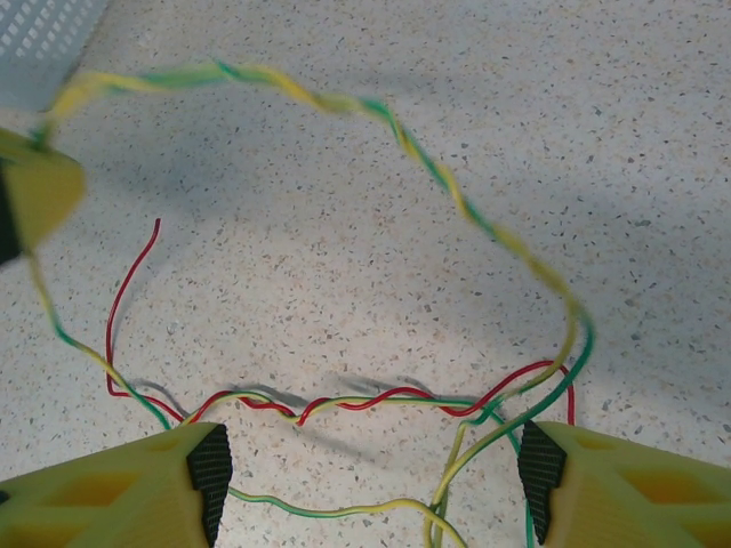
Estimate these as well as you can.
Report the depth value at the surface at (x=633, y=199).
Estimated at 23.6 centimetres.

Estimate the extra distance from the camera to the surface at (x=322, y=62) compared with the surface at (x=118, y=442).
The surface at (x=322, y=62) is farther by 5.9 centimetres.

Looking at this photo, what's the depth of the surface at (x=653, y=348)?
Estimated at 21.0 centimetres.

The surface at (x=691, y=490) — depth?
6.5 centimetres.

Is the surface at (x=175, y=295) nearer to the point the photo was taken from than the surface at (x=38, y=507)? Write 1 for yes and 0 for no.
0

How far from the surface at (x=118, y=442) is the surface at (x=633, y=199)?
roughly 32.9 centimetres

Straight-line distance, the surface at (x=322, y=62) to the surface at (x=691, y=490)?
About 33.8 centimetres, straight-line.

